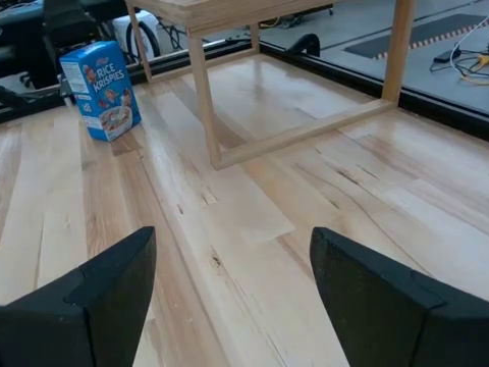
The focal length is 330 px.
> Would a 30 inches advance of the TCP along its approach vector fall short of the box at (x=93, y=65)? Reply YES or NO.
NO
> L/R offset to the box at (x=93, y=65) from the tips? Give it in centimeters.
Centering the tool tip on the box at (x=93, y=65) calls for a sideways translation of 15.7 centimeters to the left.
